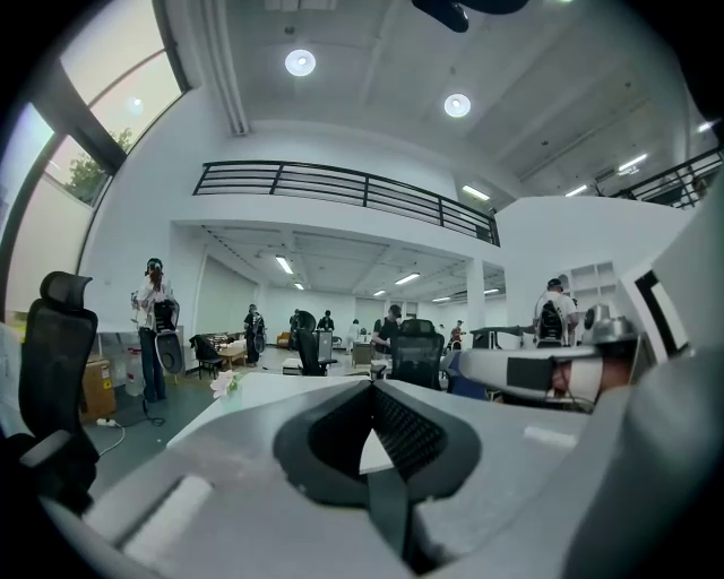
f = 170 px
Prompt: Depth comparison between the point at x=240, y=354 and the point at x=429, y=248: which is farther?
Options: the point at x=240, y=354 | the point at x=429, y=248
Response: the point at x=240, y=354

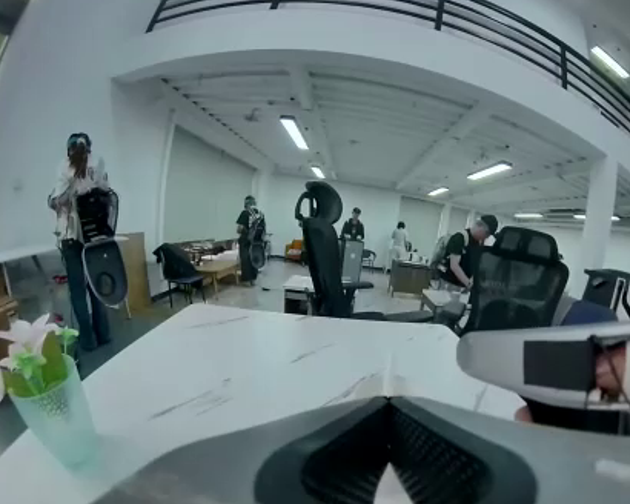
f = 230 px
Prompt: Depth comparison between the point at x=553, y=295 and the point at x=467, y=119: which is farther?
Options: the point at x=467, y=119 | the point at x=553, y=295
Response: the point at x=467, y=119

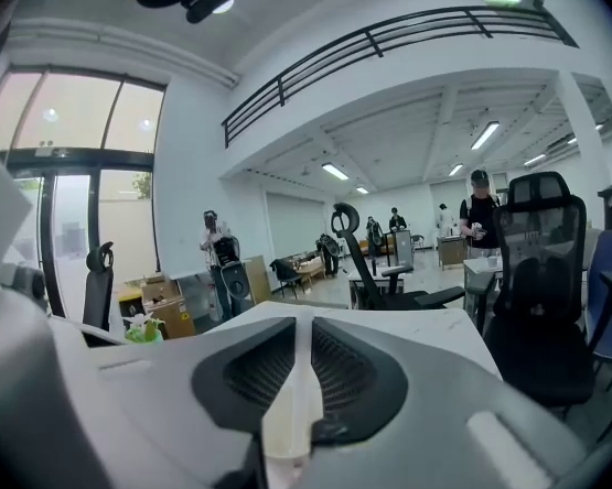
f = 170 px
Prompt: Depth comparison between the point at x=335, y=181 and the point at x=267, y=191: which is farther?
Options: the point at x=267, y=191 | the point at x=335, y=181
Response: the point at x=335, y=181

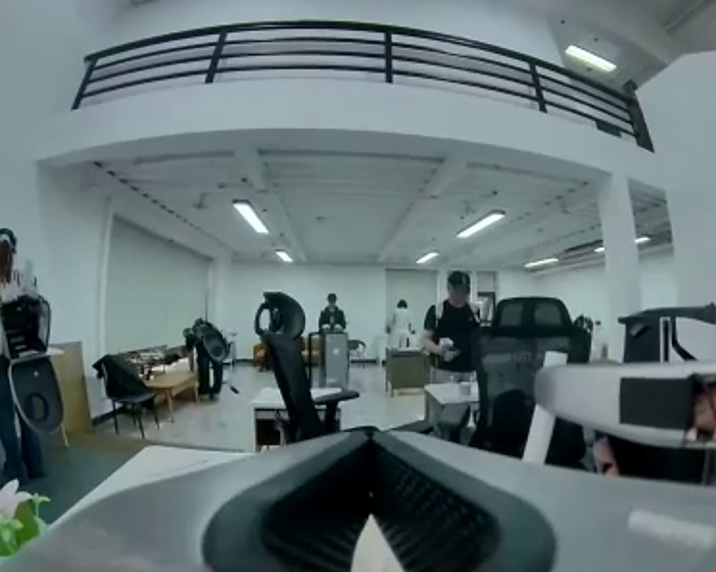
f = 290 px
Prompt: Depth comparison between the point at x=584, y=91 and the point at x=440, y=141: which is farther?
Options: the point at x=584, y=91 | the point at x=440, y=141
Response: the point at x=584, y=91

